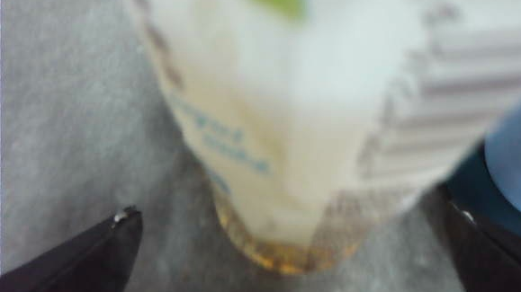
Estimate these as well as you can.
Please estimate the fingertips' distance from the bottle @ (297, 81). My estimate: 7.8 cm.
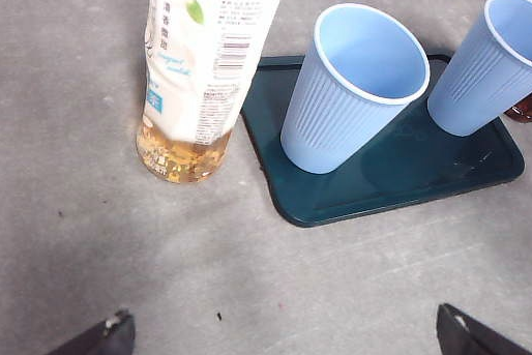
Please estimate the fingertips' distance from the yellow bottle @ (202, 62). My estimate: 17.0 cm.
